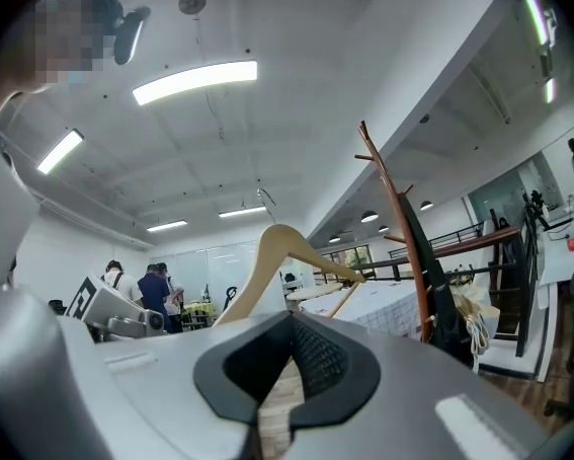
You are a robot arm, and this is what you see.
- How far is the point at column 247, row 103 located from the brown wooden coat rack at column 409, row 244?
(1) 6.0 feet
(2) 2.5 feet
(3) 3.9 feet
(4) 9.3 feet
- (4) 9.3 feet
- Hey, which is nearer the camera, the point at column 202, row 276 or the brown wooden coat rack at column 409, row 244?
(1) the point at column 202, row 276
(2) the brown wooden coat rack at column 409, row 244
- (2) the brown wooden coat rack at column 409, row 244
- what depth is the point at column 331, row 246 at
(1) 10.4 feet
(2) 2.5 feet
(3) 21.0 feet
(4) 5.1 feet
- (3) 21.0 feet
